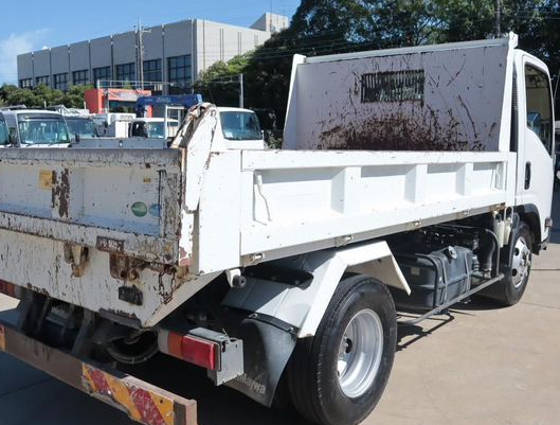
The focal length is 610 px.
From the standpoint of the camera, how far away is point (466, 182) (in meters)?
5.00

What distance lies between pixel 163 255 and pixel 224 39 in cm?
6290

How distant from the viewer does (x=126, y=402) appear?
3047 mm

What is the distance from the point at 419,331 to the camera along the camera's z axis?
582cm

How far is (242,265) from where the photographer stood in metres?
2.93

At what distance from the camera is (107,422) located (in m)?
3.93

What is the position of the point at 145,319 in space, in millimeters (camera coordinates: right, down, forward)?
(-659, 523, 2994)

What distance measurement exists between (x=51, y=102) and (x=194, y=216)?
196 ft

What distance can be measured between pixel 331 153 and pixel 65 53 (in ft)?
268

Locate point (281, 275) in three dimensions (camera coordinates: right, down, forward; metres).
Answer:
(0.00, 0.35, 3.49)

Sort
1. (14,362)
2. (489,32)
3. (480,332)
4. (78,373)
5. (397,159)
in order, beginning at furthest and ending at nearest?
(489,32) → (480,332) → (14,362) → (397,159) → (78,373)

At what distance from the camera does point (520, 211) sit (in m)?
6.64

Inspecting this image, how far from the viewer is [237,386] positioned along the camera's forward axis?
342 centimetres

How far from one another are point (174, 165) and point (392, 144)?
13.9ft

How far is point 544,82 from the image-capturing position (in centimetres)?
690

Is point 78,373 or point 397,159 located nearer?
point 78,373

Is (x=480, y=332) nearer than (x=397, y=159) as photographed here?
No

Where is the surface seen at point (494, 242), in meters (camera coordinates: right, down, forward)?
(2.04, 0.28, 5.98)

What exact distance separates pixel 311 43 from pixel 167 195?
4444 centimetres

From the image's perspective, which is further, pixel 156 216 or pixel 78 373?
pixel 78 373

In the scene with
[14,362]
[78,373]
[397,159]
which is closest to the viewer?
[78,373]

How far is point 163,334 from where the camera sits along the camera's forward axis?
10.6 feet

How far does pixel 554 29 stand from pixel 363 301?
37.5 m
